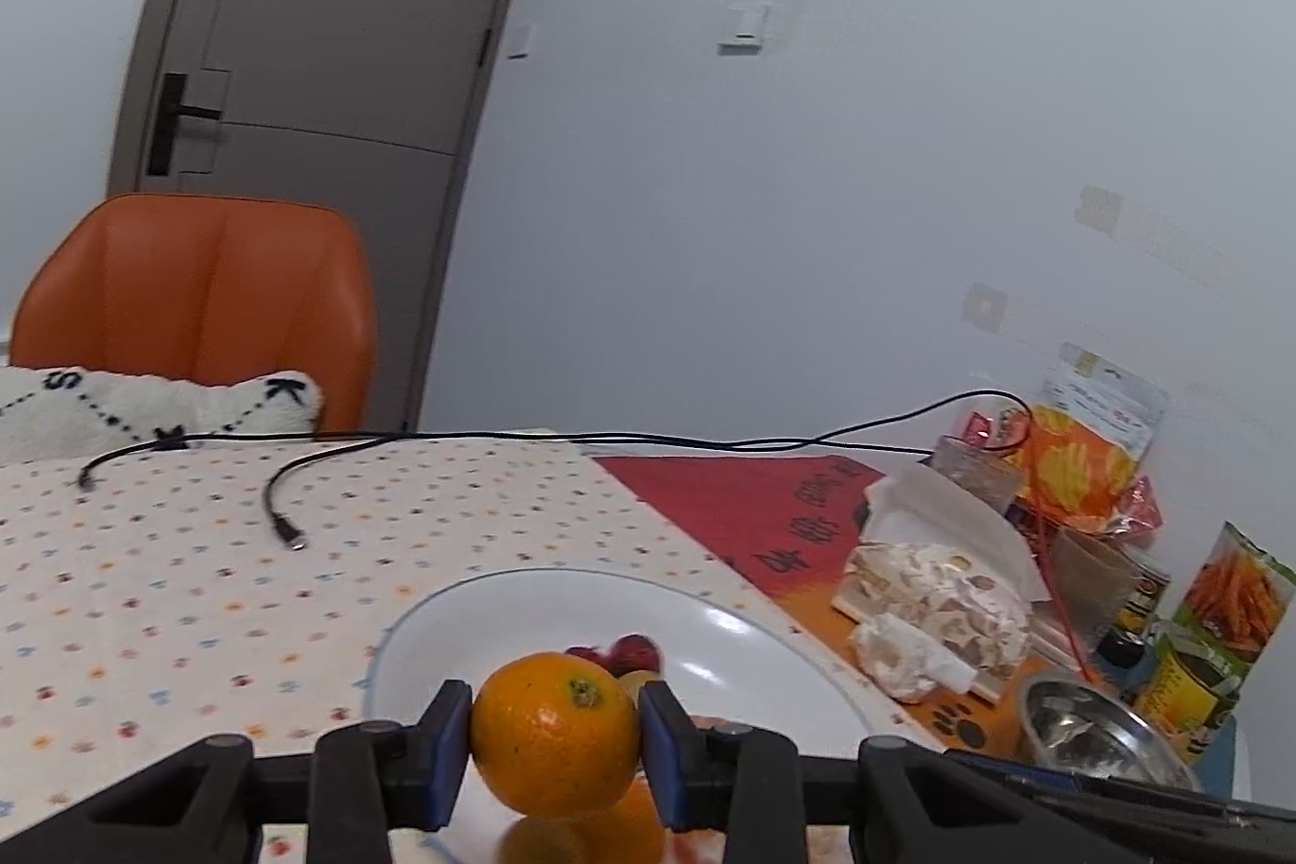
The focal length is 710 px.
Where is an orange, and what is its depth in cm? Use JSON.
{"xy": [553, 734], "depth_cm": 12.9}
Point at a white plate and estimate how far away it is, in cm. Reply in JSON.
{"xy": [754, 647], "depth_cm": 32.5}
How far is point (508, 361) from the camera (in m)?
1.538
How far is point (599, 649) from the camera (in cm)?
32.7
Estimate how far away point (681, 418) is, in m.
1.149
